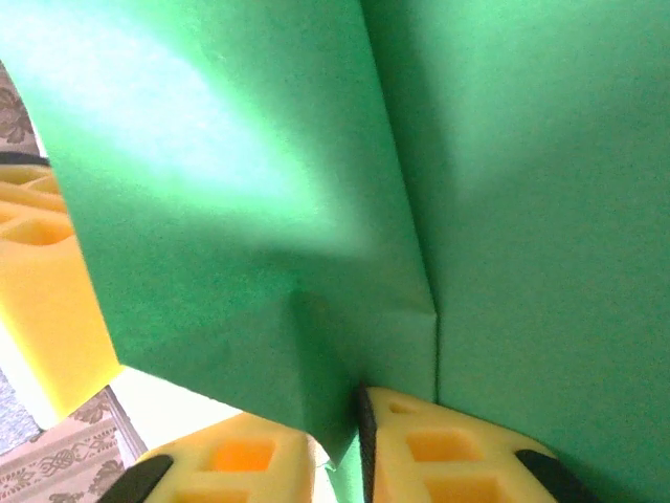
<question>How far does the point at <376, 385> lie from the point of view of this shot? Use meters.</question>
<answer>~0.085 metres.</answer>
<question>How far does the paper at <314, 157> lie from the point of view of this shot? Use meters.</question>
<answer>~0.059 metres.</answer>
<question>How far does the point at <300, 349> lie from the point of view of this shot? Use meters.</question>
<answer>~0.069 metres.</answer>
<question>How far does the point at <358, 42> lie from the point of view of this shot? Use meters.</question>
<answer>~0.060 metres.</answer>
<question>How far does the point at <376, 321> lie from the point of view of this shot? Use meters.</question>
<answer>~0.075 metres.</answer>
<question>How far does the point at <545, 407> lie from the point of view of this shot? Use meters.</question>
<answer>~0.063 metres.</answer>
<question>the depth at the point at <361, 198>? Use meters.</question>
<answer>~0.064 metres.</answer>
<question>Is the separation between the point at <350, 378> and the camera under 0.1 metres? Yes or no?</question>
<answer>Yes.</answer>
